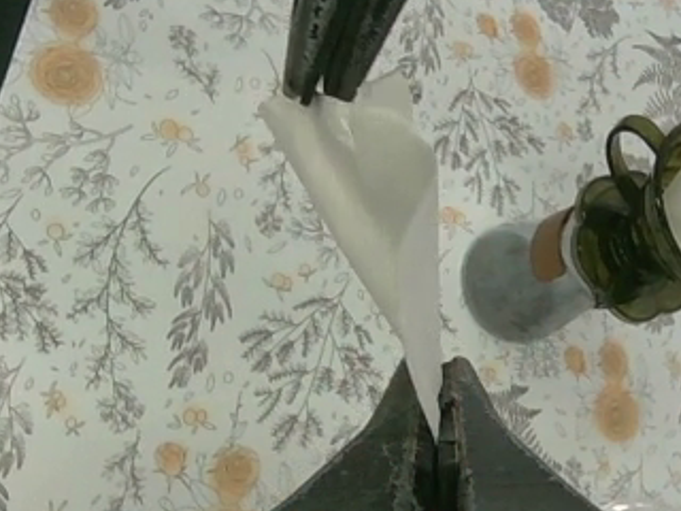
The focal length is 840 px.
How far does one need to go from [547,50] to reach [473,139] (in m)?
0.12

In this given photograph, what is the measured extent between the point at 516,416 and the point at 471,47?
28.7 cm

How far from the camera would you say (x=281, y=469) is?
51.1 cm

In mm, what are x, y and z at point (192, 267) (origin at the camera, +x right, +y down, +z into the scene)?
(-88, 7, 521)

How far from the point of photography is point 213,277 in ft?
1.72

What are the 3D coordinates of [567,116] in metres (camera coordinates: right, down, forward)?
(0.188, -0.115, 0.676)

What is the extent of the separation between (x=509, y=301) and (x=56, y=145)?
0.31 meters

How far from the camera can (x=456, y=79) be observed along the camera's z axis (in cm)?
63.8

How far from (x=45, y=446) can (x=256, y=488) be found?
0.391 ft

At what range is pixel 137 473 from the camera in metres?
0.48

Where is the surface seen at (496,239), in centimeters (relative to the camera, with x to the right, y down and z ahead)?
(11.7, -1.2, 61.5)

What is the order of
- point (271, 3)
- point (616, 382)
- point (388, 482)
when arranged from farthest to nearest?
point (616, 382) → point (271, 3) → point (388, 482)

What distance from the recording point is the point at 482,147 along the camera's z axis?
631mm

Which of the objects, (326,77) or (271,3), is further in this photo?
(271,3)

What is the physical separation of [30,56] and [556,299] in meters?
0.35

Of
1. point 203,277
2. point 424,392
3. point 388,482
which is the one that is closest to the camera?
point 388,482

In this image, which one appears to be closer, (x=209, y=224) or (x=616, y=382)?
(x=209, y=224)

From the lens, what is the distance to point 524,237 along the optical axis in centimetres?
62.5

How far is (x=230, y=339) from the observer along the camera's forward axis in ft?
1.70

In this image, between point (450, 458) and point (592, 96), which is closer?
point (450, 458)

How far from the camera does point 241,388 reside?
51.5 cm

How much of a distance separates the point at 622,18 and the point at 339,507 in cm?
73.8

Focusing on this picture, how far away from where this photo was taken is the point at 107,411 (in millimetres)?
482
